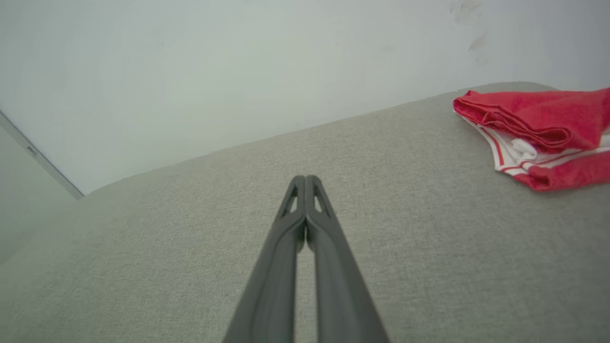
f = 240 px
Please report the distance between the lens and pixel (x=398, y=255). Reply in plain English. Answer: The depth is 19.7 centimetres.
Estimate the camera's range to pixel (x=378, y=18). Reply in plain English. Answer: 52.4 centimetres or so.
What distance is pixel (x=401, y=185) from the camera at? Reply in plain English. Answer: Its depth is about 25.8 centimetres.
Next: pixel (x=435, y=291) or pixel (x=268, y=64), which is closer to the camera? Reply in plain English. Answer: Pixel (x=435, y=291), it seems.
hey which is further back, pixel (x=494, y=95) or pixel (x=561, y=160)
Reply in plain English. Answer: That would be pixel (x=494, y=95).
